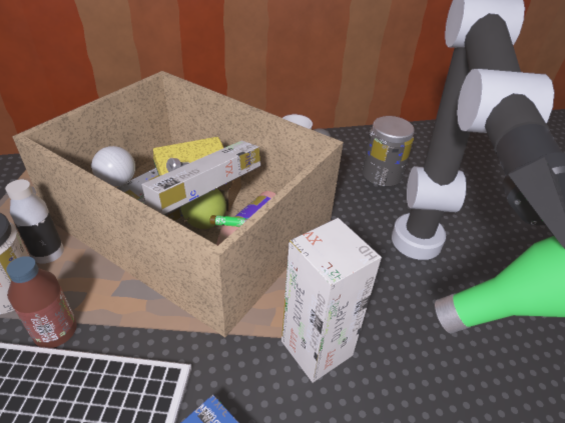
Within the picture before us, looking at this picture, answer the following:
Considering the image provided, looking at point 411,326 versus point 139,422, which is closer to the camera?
point 139,422

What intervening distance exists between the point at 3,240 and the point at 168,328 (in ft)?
0.793

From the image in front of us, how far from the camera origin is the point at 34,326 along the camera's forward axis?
55.6 centimetres

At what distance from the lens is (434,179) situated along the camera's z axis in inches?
25.69

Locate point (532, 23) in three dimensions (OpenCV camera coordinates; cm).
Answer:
(67.8, -51.1, 114.7)

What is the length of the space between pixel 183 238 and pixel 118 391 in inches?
8.09

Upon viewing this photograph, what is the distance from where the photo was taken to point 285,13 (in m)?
0.986

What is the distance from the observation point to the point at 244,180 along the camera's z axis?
86.4 cm

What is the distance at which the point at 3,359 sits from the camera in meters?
0.562

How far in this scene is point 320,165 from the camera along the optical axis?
25.36 inches

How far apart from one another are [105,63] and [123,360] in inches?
27.12

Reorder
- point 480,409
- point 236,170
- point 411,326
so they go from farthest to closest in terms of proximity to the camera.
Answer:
point 236,170 > point 411,326 > point 480,409

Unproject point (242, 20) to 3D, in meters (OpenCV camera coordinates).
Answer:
(-0.090, -0.434, 0.976)

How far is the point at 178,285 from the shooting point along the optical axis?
1.988 feet

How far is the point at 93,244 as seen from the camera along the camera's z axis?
2.322 ft

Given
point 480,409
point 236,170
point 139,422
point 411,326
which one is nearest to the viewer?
point 139,422

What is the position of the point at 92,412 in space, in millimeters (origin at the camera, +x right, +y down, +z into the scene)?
(-221, 235, 518)

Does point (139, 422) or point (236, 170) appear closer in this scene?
point (139, 422)

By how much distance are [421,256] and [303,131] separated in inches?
11.41

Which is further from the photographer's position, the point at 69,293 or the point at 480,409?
the point at 69,293

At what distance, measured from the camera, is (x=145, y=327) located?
0.620m

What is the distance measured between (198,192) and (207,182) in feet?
0.068

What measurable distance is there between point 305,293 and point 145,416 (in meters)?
0.238
